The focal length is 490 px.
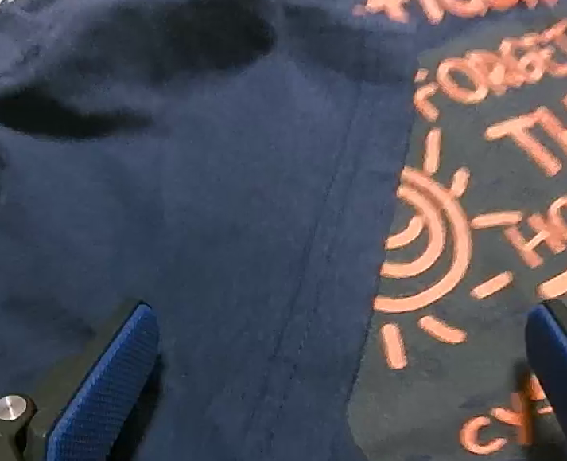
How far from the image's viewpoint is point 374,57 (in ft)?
0.579

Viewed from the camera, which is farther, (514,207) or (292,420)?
(514,207)

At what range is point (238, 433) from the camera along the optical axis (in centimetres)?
11.3

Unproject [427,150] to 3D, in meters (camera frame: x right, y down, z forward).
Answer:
(0.048, -0.026, 0.157)

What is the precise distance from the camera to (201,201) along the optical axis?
6.01 inches

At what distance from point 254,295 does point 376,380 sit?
3.9cm

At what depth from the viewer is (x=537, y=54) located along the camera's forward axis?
0.587ft

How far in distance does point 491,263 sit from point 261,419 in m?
0.077

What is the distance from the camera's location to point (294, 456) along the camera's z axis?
110 millimetres

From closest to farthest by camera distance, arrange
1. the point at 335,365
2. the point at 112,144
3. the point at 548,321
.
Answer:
the point at 548,321 → the point at 335,365 → the point at 112,144

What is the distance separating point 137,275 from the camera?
13.9cm

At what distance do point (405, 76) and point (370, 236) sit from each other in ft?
0.232

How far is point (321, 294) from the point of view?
13.2 cm

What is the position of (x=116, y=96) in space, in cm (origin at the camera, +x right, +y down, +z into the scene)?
(-6.1, -4.6, 16.5)

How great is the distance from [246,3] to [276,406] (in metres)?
0.142

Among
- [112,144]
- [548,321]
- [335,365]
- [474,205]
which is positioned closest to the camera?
[548,321]

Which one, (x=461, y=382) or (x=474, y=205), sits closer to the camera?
(x=461, y=382)

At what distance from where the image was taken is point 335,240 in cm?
14.0

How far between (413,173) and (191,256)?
0.074 meters

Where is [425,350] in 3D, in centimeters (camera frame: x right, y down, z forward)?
(3.6, 3.2, 12.2)

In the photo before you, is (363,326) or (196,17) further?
(196,17)

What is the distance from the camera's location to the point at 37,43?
0.645 ft

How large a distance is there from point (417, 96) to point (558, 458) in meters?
0.130
